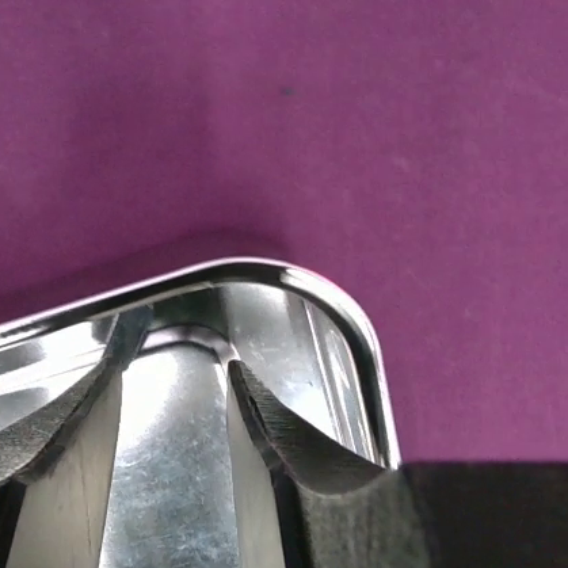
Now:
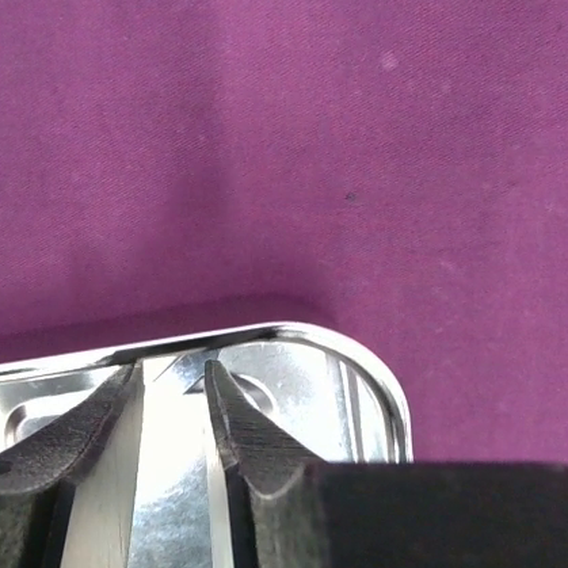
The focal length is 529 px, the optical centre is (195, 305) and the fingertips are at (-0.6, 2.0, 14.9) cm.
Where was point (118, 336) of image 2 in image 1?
[50, 296]
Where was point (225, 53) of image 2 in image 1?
out of view
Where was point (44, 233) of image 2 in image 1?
out of view
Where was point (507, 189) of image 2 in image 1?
[462, 66]
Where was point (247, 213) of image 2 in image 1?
[169, 122]
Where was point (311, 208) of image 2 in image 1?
[242, 109]
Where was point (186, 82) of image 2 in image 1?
out of view
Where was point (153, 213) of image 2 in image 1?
[58, 133]
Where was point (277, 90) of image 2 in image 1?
out of view
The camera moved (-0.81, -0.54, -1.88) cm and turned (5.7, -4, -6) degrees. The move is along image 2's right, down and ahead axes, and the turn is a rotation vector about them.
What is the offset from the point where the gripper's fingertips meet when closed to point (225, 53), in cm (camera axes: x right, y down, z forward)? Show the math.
Match in image 1: out of view, so can't triangulate
Depth ≈ 13.7 cm
Right of the camera = (x − centre x) × depth / focal length = (225 − 195) × 13.7 / 529 = 0.8 cm
Down from the camera = (y − centre y) × depth / focal length = (53 − 305) × 13.7 / 529 = -6.5 cm
From the fingertips = (right, down, depth) − fingertips = (0.8, -6.5, 13.7) − (-0.6, 2.0, 14.9) = (1.4, -8.5, -1.2) cm
Between the fingers? no
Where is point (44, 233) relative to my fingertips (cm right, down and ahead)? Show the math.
Match in image 1: out of view, so can't triangulate
Depth ≈ 15.8 cm
Right of the camera = (x − centre x) × depth / focal length = (44 − 195) × 15.8 / 529 = -4.5 cm
Down from the camera = (y − centre y) × depth / focal length = (233 − 305) × 15.8 / 529 = -2.2 cm
From the fingertips = (right, down, depth) − fingertips = (-4.5, -2.2, 15.8) − (-0.6, 2.0, 14.9) = (-3.9, -4.2, 0.9) cm
Between the fingers? no
